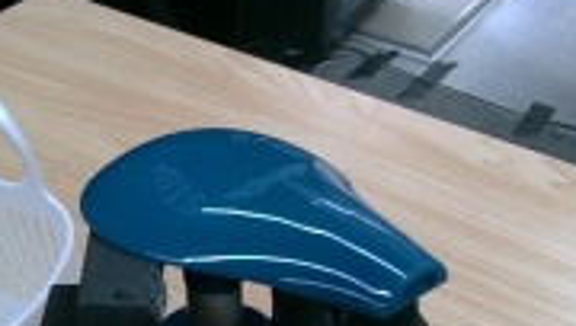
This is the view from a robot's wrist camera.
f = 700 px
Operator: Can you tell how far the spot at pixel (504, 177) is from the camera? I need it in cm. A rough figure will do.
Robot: 44 centimetres
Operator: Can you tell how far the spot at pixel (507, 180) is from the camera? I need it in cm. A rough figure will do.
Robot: 44 centimetres
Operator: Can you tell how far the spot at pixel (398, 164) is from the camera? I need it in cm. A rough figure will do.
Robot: 44 centimetres
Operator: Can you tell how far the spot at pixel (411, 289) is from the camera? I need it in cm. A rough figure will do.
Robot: 8 centimetres
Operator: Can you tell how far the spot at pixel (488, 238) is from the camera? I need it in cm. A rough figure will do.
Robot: 40 centimetres
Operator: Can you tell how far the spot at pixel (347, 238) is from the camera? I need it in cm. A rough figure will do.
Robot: 8 centimetres
